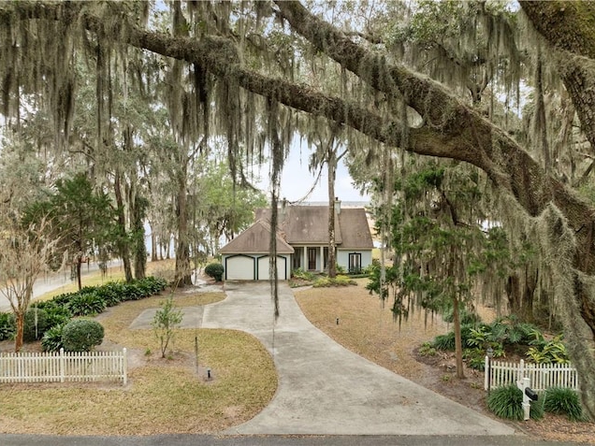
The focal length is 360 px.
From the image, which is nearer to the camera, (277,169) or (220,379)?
(277,169)

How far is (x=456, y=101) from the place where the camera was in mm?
3959

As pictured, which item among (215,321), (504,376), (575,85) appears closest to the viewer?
(575,85)

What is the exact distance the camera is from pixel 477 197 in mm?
7207

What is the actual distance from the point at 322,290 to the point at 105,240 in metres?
9.87

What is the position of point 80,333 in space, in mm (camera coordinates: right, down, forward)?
(-4871, 2484, 8023)

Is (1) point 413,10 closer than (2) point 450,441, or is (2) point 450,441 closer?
(2) point 450,441

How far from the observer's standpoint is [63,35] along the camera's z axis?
4.80m

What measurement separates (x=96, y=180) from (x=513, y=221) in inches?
639

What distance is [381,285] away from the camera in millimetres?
7551

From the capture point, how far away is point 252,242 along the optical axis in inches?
834

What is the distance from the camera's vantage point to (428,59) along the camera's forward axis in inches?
280

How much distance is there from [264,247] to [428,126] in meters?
17.4

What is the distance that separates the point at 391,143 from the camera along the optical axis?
4352mm

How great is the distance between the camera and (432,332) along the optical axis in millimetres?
11164

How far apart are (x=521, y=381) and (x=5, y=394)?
945 centimetres

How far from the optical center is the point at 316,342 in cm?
1012

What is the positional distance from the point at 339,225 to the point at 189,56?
19.9m

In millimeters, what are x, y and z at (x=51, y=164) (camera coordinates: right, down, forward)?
(-13596, -3260, 19751)

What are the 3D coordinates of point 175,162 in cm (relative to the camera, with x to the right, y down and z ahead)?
(-527, -262, 1539)

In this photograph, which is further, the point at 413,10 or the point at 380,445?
the point at 413,10

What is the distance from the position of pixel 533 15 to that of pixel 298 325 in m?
10.4

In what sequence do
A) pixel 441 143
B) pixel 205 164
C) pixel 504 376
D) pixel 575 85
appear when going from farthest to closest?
pixel 205 164 → pixel 504 376 → pixel 441 143 → pixel 575 85
